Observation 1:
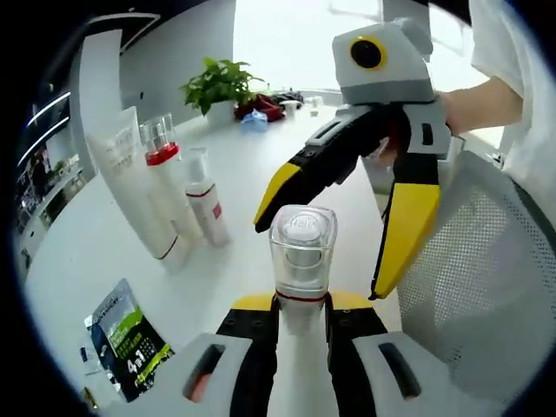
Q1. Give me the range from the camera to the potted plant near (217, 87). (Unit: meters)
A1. about 0.573 metres

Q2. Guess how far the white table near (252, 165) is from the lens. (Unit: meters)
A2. about 0.403 metres

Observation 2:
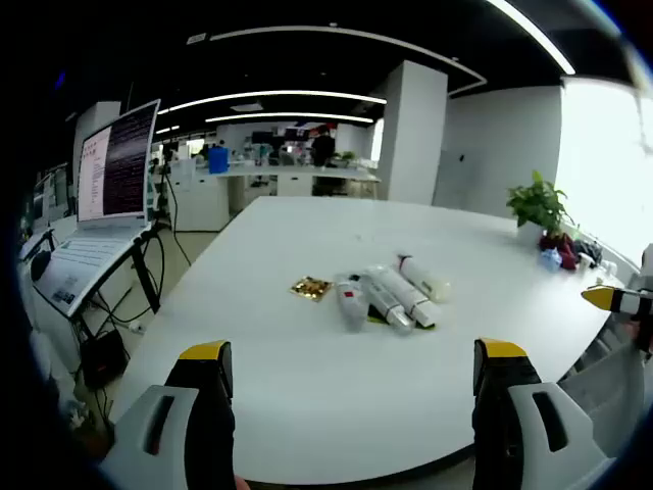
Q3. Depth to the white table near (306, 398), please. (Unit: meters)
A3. about 0.203 metres

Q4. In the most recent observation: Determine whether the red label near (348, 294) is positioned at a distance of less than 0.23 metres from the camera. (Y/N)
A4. N

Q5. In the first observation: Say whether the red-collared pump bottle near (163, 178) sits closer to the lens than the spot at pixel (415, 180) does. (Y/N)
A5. N

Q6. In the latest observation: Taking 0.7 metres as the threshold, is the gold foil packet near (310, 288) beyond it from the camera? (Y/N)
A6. N

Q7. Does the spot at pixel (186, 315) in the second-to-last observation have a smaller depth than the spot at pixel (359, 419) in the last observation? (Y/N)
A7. Y

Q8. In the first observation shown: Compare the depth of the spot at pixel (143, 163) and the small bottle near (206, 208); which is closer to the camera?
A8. the spot at pixel (143, 163)

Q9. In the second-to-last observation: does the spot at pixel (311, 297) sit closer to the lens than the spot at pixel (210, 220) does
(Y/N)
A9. Y

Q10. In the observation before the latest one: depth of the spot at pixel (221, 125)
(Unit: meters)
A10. about 0.751 metres

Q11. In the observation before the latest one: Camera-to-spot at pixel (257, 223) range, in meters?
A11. about 0.112 metres

